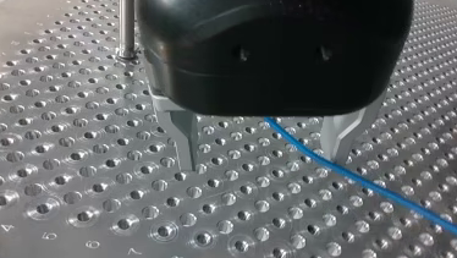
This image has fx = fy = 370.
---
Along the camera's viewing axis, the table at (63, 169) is 0.21 m out.
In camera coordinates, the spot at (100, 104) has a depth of 0.26 m.
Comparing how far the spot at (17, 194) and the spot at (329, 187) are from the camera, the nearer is the spot at (17, 194).
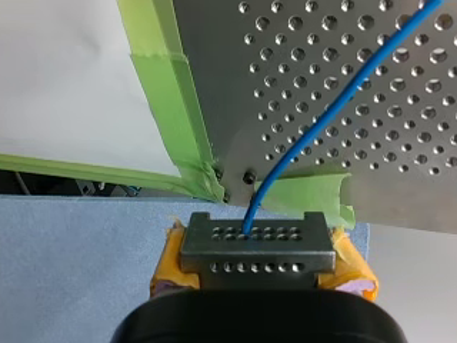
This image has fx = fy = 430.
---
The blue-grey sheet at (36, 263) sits 0.50 m from the camera.
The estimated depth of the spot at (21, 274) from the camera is 0.52 m.
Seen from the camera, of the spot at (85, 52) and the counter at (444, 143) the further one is the spot at (85, 52).
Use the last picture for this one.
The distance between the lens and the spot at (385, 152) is 0.30 m.
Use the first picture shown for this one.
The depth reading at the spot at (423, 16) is 0.60 m.
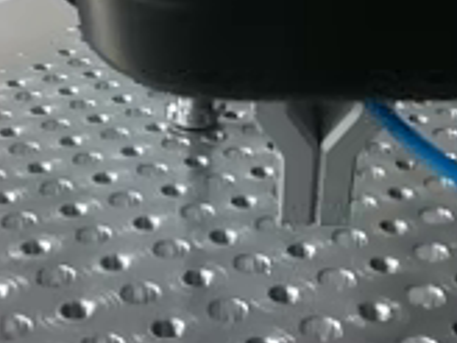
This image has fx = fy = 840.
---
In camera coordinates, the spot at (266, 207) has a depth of 0.23 m.
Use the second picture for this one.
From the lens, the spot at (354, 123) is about 0.29 m away.
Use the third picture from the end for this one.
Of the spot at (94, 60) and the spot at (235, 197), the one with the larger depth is the spot at (94, 60).
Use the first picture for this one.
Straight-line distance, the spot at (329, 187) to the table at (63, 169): 0.16 m.
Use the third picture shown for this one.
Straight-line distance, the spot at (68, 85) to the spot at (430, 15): 0.23 m.
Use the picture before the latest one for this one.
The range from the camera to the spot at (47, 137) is 0.43 m.
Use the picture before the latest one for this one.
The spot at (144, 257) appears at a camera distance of 0.47 m.
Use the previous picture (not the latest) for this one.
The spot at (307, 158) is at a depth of 0.33 m.
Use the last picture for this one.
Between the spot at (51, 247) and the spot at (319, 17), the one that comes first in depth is the spot at (319, 17).
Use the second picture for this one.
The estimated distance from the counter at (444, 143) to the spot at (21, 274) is 0.48 m.
